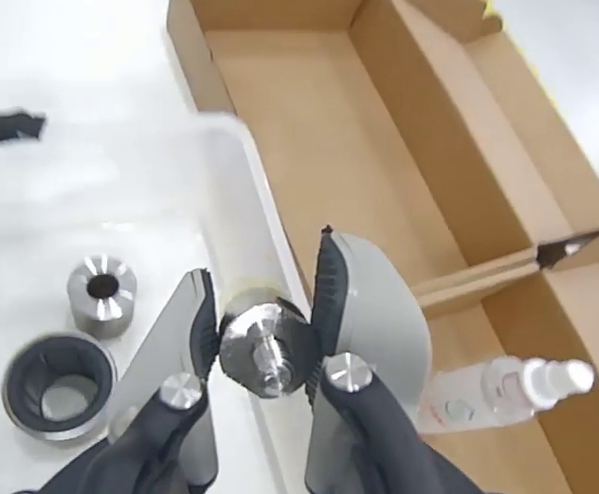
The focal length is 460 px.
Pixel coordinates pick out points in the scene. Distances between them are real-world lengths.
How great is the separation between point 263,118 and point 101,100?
13.7 cm

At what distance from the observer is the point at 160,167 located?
0.291 meters

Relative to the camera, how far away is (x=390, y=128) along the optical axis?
0.470 meters

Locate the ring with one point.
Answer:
(59,387)

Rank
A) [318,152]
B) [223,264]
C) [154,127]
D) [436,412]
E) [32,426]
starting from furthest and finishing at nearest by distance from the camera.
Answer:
[318,152] > [223,264] > [436,412] > [154,127] > [32,426]

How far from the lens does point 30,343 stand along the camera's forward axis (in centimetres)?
21.1

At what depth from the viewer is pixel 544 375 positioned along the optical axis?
9.52 inches

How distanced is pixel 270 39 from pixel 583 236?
34.1cm

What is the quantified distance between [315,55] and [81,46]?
8.82 inches

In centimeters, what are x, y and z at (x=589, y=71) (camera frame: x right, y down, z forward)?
(134.7, -81.9, 214.8)

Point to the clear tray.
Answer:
[222,168]

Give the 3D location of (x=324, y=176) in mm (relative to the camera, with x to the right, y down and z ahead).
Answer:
(19, -62, 411)

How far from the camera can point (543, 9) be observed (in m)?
2.274

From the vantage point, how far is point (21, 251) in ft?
0.944

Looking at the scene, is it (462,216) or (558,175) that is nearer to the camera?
(462,216)

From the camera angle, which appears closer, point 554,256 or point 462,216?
point 554,256

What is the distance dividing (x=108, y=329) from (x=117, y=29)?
11.27 inches

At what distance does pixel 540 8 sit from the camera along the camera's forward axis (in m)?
2.266

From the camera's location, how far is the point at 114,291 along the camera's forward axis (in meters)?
0.258

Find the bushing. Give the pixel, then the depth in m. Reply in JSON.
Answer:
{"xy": [102, 297], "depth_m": 0.255}
